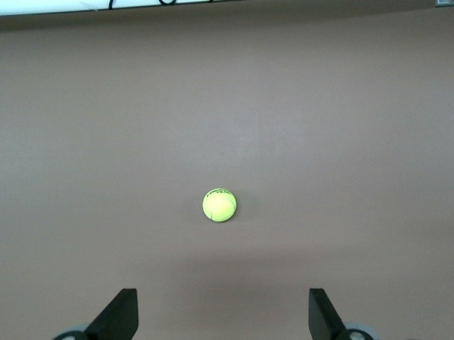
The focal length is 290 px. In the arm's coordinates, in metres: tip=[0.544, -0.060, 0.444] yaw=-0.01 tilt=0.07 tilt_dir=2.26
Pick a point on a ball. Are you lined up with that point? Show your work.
Ball: at (220, 205)
Spot straight below the gripper: (247, 205)
Error right in the picture ≈ -0.051 m
Error up in the picture ≈ 0.006 m
Picture right, in the arm's axes = (cos(yaw), sin(yaw)) = (cos(-0.01), sin(-0.01)) = (1.000, -0.010)
Picture up, in the arm's axes = (-sin(yaw), cos(yaw)) = (0.010, 1.000)
Move = error right × picture right + error up × picture up = -0.051 × (1.000, -0.010) + 0.006 × (0.010, 1.000) = (-0.051, 0.007) m
Goal = tip + move = (0.544, -0.060) + (-0.051, 0.007) = (0.493, -0.053) m
Distance to move = √((-0.051)² + 0.007²) = 0.051 m
Lined up (within 0.02 m)? 0.051 ≥ 0.02, so no
